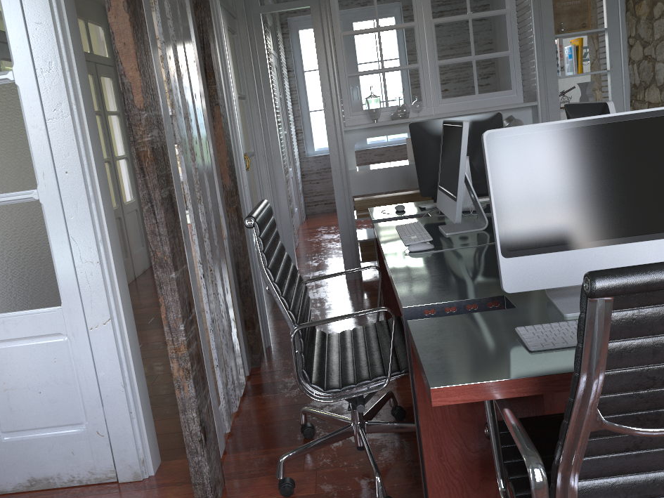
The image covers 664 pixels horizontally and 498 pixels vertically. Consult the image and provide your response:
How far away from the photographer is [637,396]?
1050 millimetres

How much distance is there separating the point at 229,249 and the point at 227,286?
0.24 metres

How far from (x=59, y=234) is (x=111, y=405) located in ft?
2.25

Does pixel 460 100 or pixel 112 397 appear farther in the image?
pixel 460 100

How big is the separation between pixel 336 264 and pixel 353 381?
3512mm

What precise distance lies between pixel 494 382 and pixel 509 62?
426 centimetres

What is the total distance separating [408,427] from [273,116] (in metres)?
3.02

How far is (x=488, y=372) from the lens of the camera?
1329mm

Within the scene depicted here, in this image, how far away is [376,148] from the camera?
8515 mm

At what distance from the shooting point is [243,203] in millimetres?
3536

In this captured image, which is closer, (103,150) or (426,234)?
(426,234)

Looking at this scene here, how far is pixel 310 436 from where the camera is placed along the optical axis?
2.63m

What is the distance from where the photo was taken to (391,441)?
254 centimetres

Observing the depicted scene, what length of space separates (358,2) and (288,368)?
10.0ft

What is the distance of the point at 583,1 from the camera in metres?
4.69

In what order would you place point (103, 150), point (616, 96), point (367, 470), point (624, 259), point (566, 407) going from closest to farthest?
point (566, 407) < point (624, 259) < point (367, 470) < point (616, 96) < point (103, 150)

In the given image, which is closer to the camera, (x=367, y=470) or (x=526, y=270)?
(x=526, y=270)

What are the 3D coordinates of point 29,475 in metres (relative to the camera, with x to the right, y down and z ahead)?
(-1.20, 0.89, 2.49)

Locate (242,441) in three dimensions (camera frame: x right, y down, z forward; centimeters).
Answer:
(-38, 82, 269)

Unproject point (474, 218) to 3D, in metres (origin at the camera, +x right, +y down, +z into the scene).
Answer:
(0.69, -0.15, 3.00)

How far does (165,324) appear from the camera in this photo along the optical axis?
2.07m

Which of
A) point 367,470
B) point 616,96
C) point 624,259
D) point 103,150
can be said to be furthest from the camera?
point 103,150

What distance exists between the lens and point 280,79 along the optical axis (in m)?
7.54
